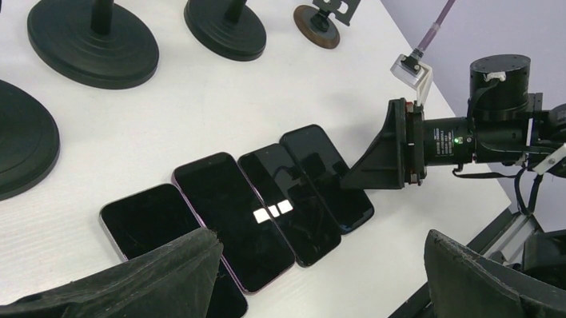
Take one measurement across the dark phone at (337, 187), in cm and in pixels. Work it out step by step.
Real span ≈ 15.1 cm
Edges: (297, 129), (361, 223)
Span in pixels = √((361 - 297)² + (223 - 129)²) = 114 px
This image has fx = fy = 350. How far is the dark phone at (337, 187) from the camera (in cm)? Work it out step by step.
Distance = focal length · real span / span in pixels = 350 · 15.1 / 114 = 46.4 cm
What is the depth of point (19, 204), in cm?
26.7
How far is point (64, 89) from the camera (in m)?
0.32
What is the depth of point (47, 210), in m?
0.28
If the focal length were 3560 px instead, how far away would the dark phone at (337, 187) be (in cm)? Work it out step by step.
Distance = focal length · real span / span in pixels = 3560 · 15.1 / 114 = 471.5 cm
